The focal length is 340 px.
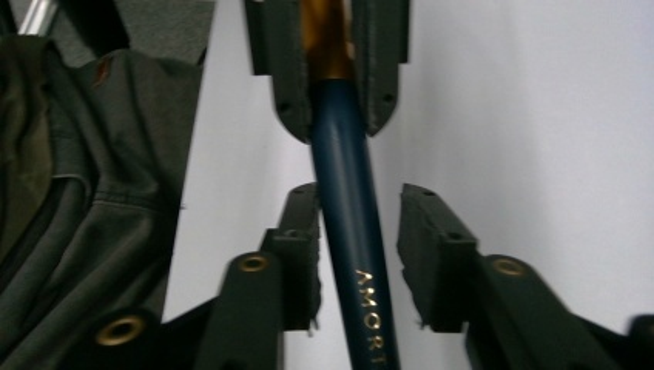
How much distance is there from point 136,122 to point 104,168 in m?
0.06

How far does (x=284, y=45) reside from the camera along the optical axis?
81mm

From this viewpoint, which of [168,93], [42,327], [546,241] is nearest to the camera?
[546,241]

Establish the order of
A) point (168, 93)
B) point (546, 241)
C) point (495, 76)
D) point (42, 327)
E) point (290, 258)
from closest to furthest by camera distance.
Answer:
point (290, 258) → point (546, 241) → point (495, 76) → point (42, 327) → point (168, 93)

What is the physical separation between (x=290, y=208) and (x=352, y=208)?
17 millimetres

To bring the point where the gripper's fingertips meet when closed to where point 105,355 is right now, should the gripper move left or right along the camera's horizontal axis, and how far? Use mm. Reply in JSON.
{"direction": "left", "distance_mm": 42}

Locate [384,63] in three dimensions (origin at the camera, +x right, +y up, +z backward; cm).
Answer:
(1.5, 3.2, -8.8)

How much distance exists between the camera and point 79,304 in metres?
0.26

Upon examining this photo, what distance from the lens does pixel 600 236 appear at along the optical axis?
0.616ft

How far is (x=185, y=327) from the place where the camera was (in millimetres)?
61

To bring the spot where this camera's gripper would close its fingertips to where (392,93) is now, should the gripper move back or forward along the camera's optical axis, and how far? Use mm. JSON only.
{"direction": "back", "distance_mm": 19}

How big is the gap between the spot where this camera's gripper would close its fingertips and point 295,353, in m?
0.10

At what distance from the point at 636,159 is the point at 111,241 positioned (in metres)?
0.37

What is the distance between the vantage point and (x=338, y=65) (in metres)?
0.10

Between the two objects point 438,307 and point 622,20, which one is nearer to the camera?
point 438,307

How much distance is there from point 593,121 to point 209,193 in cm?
24.5

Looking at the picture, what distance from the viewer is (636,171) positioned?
0.20 meters

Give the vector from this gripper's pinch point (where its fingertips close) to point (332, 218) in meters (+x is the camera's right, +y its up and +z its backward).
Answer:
(-0.007, -0.002, 0.023)

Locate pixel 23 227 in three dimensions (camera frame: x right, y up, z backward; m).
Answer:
(-0.225, -0.032, -0.248)

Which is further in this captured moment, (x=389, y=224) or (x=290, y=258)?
(x=389, y=224)

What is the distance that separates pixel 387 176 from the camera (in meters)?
0.20

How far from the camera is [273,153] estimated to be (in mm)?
205

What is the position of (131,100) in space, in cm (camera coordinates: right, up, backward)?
(-18.4, 7.9, -31.5)

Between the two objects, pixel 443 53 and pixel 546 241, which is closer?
pixel 546 241

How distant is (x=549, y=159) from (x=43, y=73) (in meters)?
0.41

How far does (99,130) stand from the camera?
0.30m
